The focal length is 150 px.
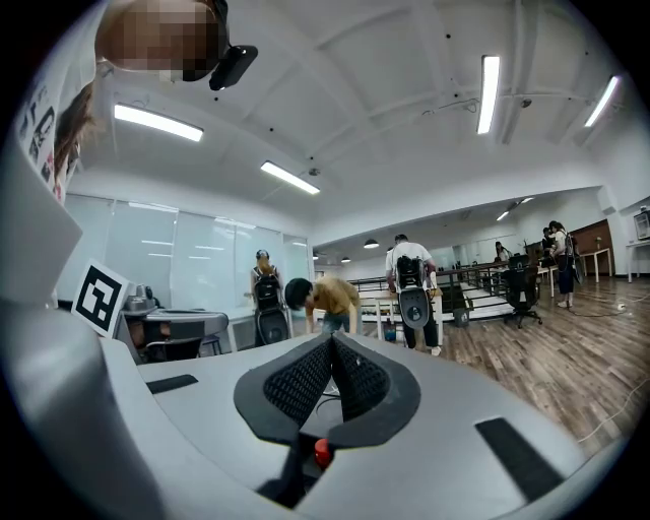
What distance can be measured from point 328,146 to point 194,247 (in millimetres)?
3141

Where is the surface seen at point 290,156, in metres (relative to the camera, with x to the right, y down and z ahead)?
(-0.838, -2.045, 2.667)

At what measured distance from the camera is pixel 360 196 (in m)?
3.727

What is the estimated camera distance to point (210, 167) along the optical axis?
2290 mm

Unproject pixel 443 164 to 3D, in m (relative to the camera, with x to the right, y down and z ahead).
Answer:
(2.410, -2.088, 2.600)

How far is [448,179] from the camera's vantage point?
2.561 metres

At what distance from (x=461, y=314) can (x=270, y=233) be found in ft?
13.552

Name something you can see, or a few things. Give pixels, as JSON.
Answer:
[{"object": "red cap", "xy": [322, 451]}]

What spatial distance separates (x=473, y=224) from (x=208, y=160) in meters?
8.334

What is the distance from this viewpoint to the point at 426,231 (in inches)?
225.26

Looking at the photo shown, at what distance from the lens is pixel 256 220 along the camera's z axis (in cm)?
308.4

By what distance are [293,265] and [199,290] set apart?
2.260 meters

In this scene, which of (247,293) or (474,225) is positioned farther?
(474,225)

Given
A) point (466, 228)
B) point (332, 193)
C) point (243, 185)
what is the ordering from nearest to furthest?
point (243, 185), point (332, 193), point (466, 228)

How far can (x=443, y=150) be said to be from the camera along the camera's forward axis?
257.2 centimetres

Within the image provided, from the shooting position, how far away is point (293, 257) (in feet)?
12.962

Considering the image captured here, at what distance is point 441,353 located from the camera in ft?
4.951

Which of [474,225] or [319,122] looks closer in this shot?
[319,122]
